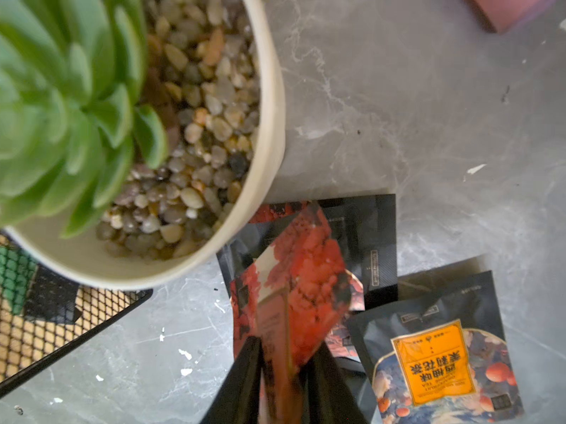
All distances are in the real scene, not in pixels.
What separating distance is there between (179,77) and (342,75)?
0.093 meters

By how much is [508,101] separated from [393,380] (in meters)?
0.150

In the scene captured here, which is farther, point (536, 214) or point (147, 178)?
point (536, 214)

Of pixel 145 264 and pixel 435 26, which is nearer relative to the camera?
pixel 145 264

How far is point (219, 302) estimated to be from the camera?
0.521ft

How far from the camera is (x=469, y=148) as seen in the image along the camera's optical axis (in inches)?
4.79

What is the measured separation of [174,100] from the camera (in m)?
0.062

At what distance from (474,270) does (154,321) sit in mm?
205

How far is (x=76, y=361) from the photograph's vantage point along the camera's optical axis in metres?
0.190

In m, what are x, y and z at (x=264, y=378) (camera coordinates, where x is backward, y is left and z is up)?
(-0.083, 0.007, -0.055)

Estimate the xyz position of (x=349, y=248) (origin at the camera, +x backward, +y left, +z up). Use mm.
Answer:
(-135, -37, -19)

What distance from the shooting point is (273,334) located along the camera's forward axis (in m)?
0.087

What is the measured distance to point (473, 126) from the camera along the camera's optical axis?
120mm

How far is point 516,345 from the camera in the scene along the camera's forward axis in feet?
0.436

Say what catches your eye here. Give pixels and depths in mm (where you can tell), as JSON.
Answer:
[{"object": "white succulent pot", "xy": [264, 176], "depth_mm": 54}, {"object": "blurred red tea bag", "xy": [307, 279]}]

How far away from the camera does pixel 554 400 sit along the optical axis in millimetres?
134

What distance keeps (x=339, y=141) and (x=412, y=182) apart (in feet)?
0.144

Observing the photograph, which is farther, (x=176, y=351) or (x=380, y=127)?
(x=176, y=351)
